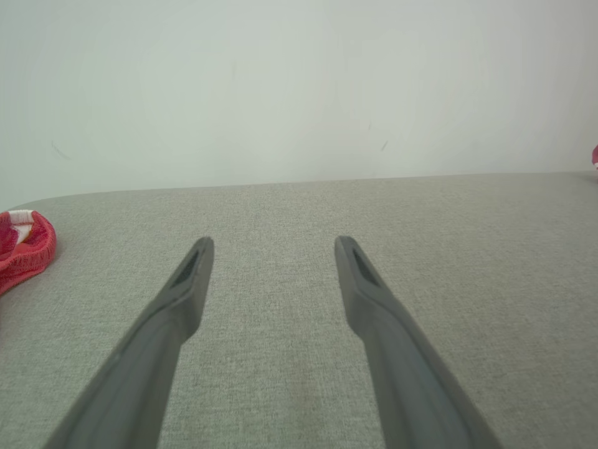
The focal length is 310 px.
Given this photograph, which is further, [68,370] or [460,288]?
[460,288]

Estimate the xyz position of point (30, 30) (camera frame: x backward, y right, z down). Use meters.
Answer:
(-0.415, -0.414, -0.304)

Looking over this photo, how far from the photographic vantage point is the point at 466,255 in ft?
0.873

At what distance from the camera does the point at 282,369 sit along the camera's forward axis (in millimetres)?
173

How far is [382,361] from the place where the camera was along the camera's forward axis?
72mm

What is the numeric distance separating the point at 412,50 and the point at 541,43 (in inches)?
9.22

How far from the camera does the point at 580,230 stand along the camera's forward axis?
30.9 centimetres

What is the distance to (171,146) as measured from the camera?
1.733ft

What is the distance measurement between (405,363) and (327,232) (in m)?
0.227

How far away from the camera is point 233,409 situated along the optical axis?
0.153m

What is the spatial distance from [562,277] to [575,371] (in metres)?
0.092

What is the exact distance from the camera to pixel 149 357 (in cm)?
6.1

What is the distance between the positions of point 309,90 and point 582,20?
1.585ft

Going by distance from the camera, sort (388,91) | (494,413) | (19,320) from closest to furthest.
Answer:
(494,413), (19,320), (388,91)

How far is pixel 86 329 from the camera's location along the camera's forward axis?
0.188 meters

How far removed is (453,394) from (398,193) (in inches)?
13.72

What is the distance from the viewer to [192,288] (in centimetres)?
7.9

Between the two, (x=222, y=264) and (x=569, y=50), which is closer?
(x=222, y=264)

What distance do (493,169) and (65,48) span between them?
2.652ft

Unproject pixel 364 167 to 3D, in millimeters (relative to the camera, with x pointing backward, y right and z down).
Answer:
(-601, 127, -111)

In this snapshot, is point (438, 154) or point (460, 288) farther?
point (438, 154)

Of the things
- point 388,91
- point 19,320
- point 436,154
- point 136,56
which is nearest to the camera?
point 19,320

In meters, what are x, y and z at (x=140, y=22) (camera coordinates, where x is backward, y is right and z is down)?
(-0.438, -0.242, -0.311)
